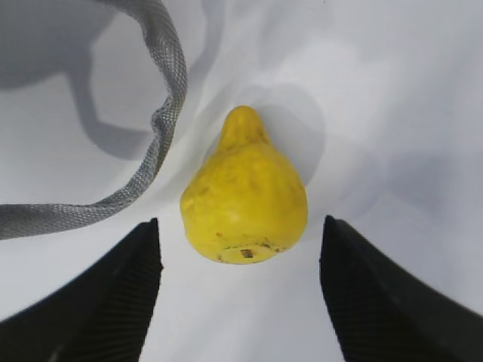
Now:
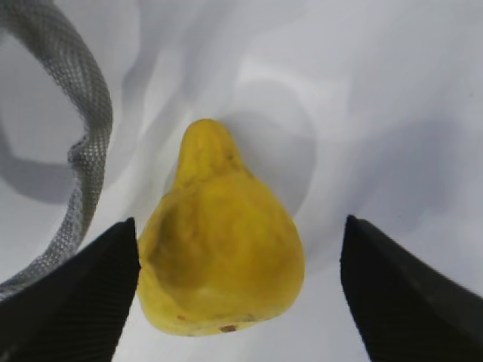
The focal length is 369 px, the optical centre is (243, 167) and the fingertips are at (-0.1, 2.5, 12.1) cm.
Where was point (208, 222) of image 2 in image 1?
[245, 170]
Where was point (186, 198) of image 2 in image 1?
[228, 156]
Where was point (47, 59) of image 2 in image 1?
[152, 47]
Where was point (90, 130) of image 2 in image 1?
[172, 100]
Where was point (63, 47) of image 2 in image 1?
[166, 40]
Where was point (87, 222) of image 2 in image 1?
[158, 167]
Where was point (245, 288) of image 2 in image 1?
[266, 217]
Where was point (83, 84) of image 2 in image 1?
[173, 67]
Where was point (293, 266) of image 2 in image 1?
[300, 209]
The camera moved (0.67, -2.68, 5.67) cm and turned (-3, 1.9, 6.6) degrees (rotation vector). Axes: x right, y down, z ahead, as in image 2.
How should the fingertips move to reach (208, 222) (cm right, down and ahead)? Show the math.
Same point in image 1: (245, 170)
Lens distortion: small
Without the rotation = (245, 170) rotated by (3, -1.9, -6.6) degrees = (232, 151)
Disparity in y = 151 - 222 = -71 px
Pixels from centre = 151 - 167 = -16 px
Depth = (focal length · move down - pixels from centre · move ahead) / disparity = (369 · (-2.68) - (-16) · 5.67) / (-71) = (-988.92 - (-90.72)) / (-71) = -898.2 / (-71) = 12.7 cm
Right of the camera = (x - centre x) · depth / focal length = (208 - 243) · 12.7 / 369 = -1.2 cm
Down from the camera = (y - centre y) · depth / focal length = (222 - 167) · 12.7 / 369 = 1.9 cm
From the fingertips = (right, down, depth) - fingertips = (-1.2, 1.9, 12.7) - (-0.1, 2.5, 12.1) = (-1.1, -0.6, 0.6) cm
Would closing now pinch that exact spot? maybe
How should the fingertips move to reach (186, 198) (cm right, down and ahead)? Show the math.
Same point in image 1: (228, 156)
Lens distortion: small
Without the rotation = (228, 156) rotated by (3, -1.9, -6.6) degrees = (213, 139)
Disparity in y = 139 - 198 = -59 px
Pixels from centre = 139 - 167 = -28 px
Depth = (focal length · move down - pixels from centre · move ahead) / disparity = (369 · (-2.68) - (-28) · 5.67) / (-59) = (-988.92 - (-158.76)) / (-59) = -830.16 / (-59) = 14.1 cm
Right of the camera = (x - centre x) · depth / focal length = (186 - 243) · 14.1 / 369 = -2.2 cm
Down from the camera = (y - centre y) · depth / focal length = (198 - 167) · 14.1 / 369 = 1.2 cm
From the fingertips = (right, down, depth) - fingertips = (-2.2, 1.2, 14.1) - (-0.1, 2.5, 12.1) = (-2.1, -1.3, 2.0) cm
Would closing now pinch that exact spot? no
